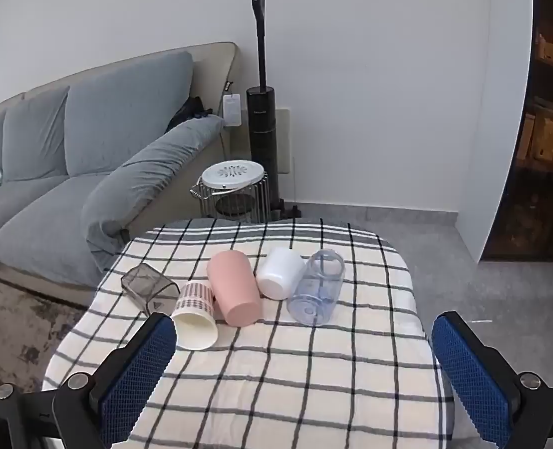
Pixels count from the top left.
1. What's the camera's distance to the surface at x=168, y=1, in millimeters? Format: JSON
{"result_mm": 1115}
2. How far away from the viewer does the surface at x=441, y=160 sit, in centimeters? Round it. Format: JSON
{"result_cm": 133}
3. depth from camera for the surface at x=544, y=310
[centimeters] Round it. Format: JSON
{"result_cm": 91}
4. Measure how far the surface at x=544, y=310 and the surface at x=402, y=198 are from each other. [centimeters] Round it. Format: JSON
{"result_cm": 90}
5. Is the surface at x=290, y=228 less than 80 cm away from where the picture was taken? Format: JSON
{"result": true}
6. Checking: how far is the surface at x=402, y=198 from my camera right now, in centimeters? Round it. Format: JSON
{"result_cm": 147}
